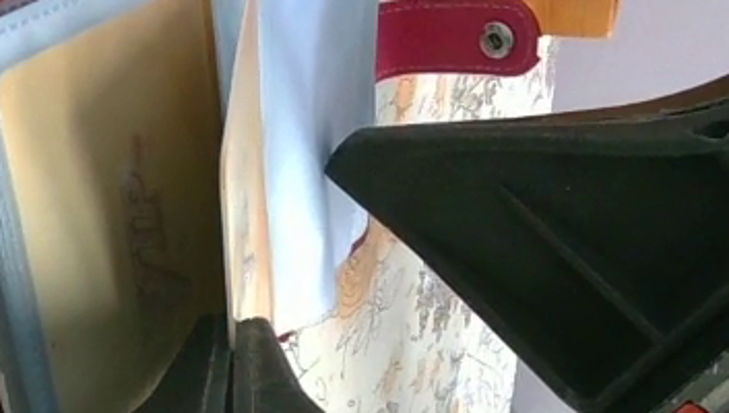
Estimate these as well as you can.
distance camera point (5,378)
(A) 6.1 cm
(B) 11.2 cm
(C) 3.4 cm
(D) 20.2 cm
(B) 11.2 cm
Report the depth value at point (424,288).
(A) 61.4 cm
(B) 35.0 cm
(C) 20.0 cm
(B) 35.0 cm
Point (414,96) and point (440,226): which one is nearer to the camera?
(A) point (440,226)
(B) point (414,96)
(A) point (440,226)
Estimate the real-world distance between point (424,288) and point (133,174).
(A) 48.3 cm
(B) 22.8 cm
(B) 22.8 cm
